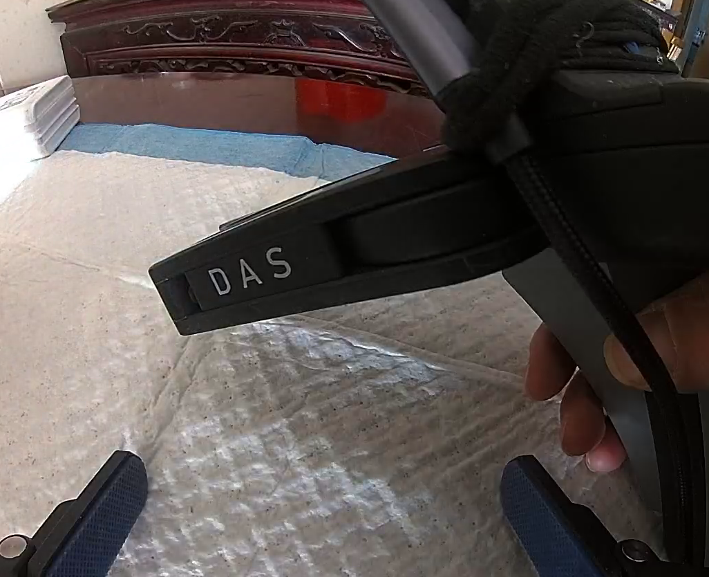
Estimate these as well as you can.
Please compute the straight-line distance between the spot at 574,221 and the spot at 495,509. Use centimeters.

approximately 8.5 cm

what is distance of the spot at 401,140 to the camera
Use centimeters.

approximately 23.1 cm

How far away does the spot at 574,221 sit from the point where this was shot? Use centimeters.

approximately 4.9 cm

